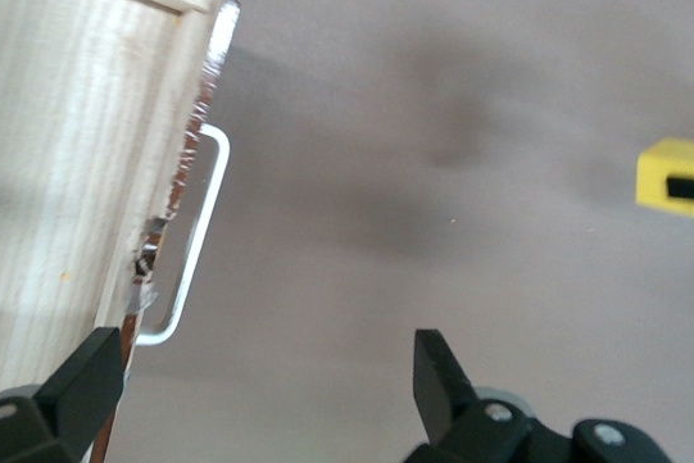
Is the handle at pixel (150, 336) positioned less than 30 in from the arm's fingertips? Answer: yes
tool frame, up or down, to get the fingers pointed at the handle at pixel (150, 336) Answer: down
